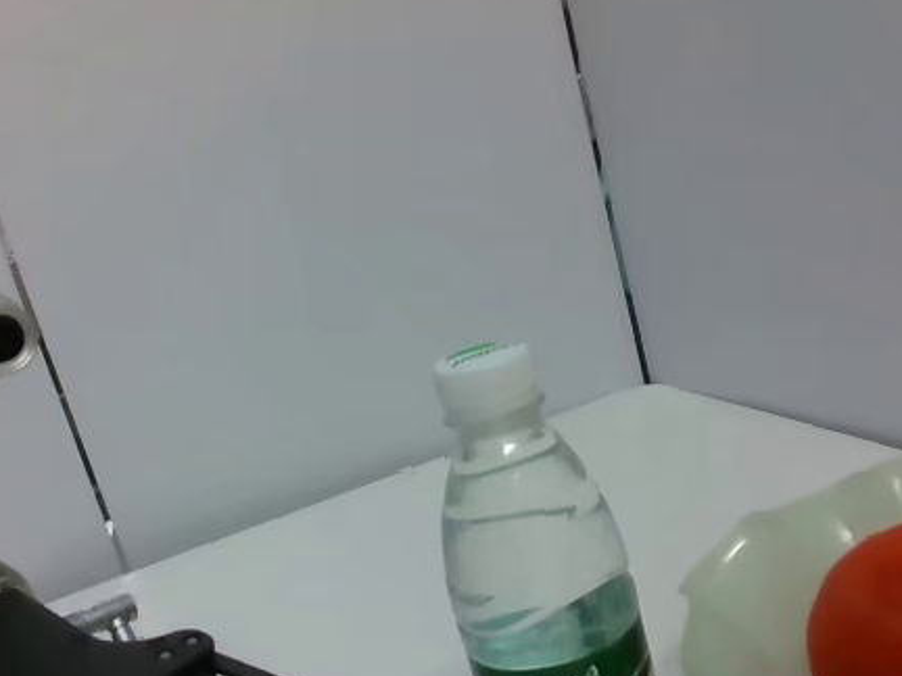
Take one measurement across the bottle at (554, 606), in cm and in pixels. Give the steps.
Real size ≈ 5.7 cm
Endpoints: (460, 629), (632, 589)
Size in the image = √((632 - 460)² + (629 - 589)²) = 177 px
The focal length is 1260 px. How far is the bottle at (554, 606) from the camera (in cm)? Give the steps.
Depth = focal length · real size / size in the image = 1260 · 5.7 / 177 = 40.6 cm
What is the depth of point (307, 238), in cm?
85.7
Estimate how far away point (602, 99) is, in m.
0.87
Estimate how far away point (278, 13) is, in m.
0.82
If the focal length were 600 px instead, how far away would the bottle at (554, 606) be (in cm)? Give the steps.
Depth = focal length · real size / size in the image = 600 · 5.7 / 177 = 19.3 cm
